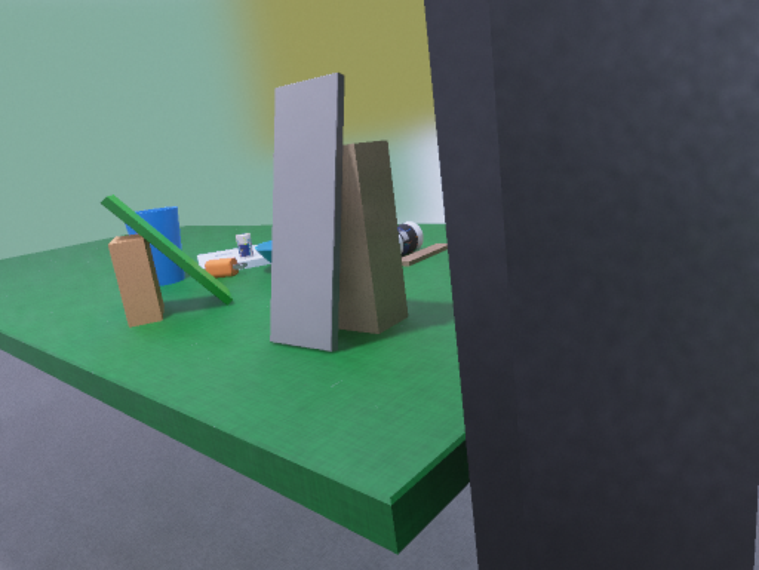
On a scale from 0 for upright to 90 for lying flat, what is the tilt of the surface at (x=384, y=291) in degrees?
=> 0
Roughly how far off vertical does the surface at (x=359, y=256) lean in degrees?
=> 0
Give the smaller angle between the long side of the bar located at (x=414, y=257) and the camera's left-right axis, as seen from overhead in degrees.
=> 53
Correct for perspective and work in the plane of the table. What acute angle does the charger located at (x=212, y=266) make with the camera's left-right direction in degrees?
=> 7
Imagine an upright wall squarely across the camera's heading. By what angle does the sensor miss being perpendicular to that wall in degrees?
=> 76
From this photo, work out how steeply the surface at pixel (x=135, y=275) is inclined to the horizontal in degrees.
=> 90
